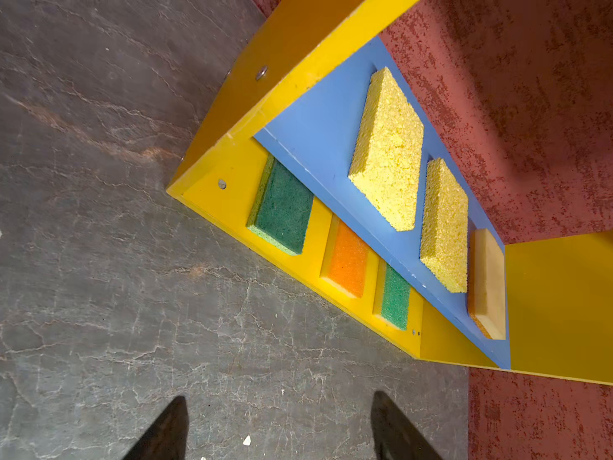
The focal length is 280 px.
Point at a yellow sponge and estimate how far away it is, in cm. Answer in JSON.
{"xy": [384, 169], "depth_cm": 22.4}
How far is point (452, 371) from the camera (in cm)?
62.7
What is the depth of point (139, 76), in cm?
26.9
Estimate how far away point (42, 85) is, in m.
0.219
